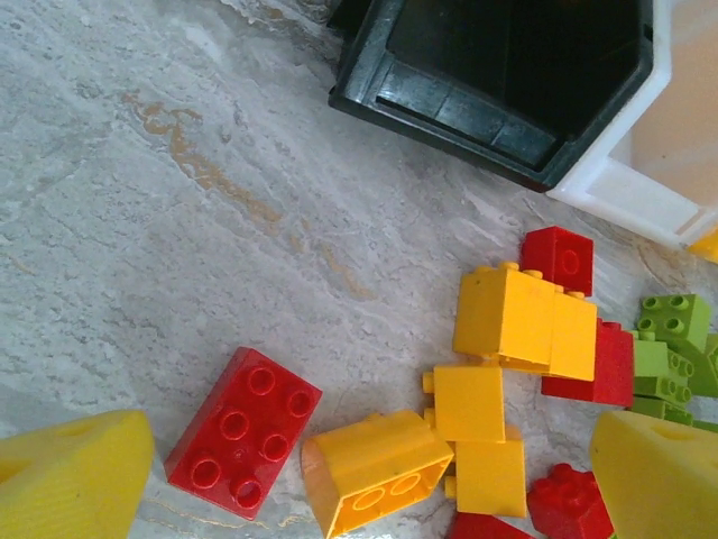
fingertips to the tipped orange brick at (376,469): 6.7 cm
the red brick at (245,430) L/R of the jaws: left
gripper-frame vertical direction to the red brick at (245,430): down
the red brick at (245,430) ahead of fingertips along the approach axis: 3.7 cm
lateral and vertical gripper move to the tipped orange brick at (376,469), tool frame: right: 0.2 cm, down: 5.5 cm
